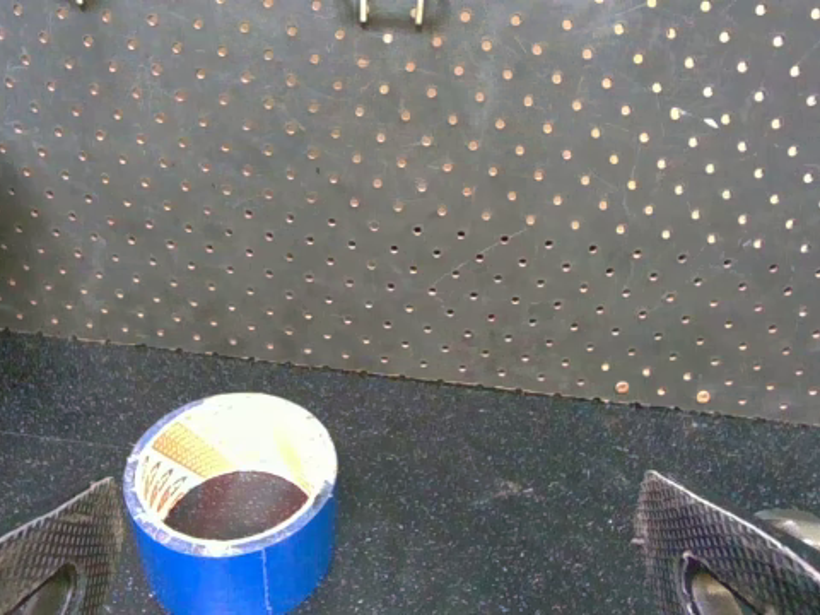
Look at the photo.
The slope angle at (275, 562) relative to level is 87°.
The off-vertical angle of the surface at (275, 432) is 2°.
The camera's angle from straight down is 59°.
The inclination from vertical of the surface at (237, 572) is 3°.
